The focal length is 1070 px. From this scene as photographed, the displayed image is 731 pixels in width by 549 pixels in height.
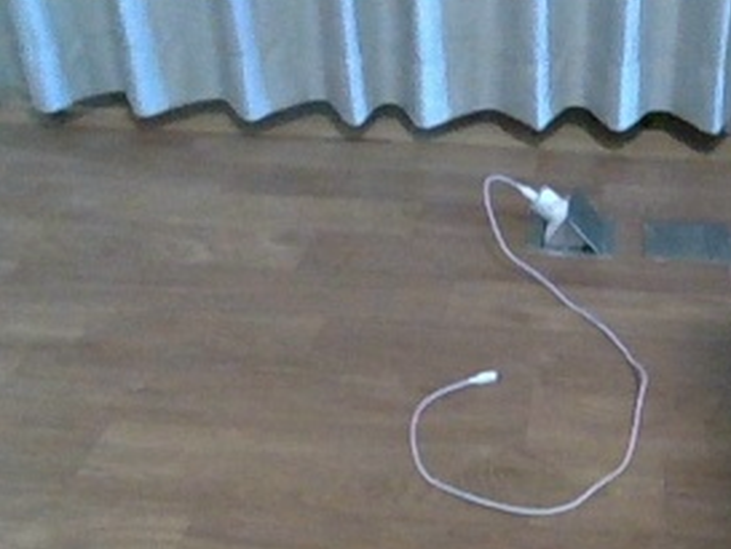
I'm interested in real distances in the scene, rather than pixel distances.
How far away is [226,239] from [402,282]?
0.276 m

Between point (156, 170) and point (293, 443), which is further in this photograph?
point (156, 170)

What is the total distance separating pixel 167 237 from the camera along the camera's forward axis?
1.527 m

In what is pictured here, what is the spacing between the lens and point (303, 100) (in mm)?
1883

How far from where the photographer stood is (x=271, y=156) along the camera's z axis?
5.853ft

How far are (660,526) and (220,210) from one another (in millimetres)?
888

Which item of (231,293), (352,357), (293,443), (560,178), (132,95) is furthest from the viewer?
(132,95)

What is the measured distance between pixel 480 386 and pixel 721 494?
294mm

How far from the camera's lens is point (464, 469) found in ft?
3.308

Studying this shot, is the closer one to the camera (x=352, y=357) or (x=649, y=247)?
(x=352, y=357)

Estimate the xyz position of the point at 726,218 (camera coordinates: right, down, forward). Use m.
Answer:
(0.522, -0.085, 1.510)

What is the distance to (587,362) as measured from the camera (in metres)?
1.169

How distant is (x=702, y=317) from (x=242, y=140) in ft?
2.914

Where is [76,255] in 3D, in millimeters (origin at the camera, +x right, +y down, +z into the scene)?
(-369, -19, 1488)

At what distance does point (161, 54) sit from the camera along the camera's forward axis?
6.131 feet

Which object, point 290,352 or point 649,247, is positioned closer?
point 290,352

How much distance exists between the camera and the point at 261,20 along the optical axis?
1805 millimetres

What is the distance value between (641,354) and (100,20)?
1.110m

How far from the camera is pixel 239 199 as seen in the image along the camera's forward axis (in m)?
1.633

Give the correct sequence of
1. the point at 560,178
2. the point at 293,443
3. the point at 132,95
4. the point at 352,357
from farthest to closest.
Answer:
the point at 132,95, the point at 560,178, the point at 352,357, the point at 293,443

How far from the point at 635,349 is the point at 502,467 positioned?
0.271 metres

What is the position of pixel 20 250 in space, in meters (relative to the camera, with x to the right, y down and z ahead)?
(-0.446, -0.026, 1.514)

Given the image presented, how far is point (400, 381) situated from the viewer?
3.803 feet
